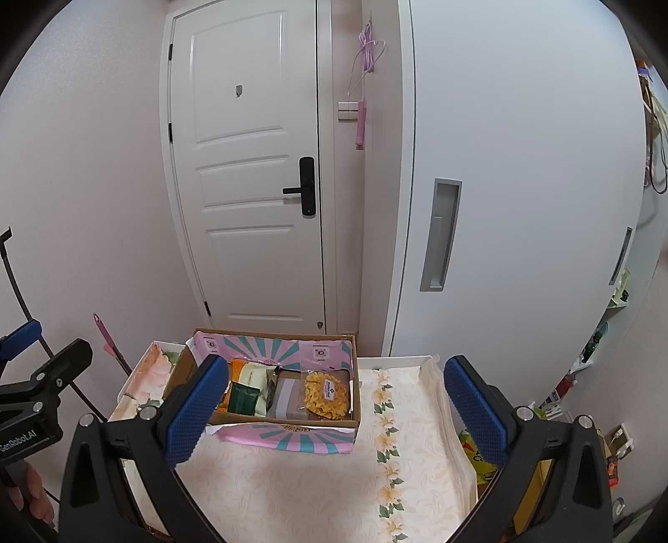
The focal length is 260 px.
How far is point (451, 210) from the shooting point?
360 mm

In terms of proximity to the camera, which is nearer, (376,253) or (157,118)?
(376,253)

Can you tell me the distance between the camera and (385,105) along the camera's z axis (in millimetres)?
378

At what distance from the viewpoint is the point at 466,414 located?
84 millimetres

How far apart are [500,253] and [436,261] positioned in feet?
0.431

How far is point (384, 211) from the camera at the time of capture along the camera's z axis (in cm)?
50.0

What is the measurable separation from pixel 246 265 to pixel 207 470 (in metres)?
1.127

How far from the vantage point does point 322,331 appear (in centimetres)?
154.5

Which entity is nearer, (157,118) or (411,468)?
(411,468)

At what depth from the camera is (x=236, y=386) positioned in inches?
15.40

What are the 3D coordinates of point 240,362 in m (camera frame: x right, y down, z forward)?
(-0.182, 0.150, 0.460)

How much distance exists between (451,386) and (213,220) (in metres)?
1.333

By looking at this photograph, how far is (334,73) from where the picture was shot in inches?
31.86

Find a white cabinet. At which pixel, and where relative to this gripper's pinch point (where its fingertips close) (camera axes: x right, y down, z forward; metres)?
[521,188], offset (0.316, -0.201, 0.197)

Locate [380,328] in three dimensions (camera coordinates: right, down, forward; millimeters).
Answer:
(101, 96, 557)

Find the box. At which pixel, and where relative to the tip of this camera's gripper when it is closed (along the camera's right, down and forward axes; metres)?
(288, 422), offset (-0.063, 0.148, 0.177)

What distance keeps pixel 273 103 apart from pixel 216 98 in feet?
0.948

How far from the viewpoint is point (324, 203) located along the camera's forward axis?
1133 millimetres
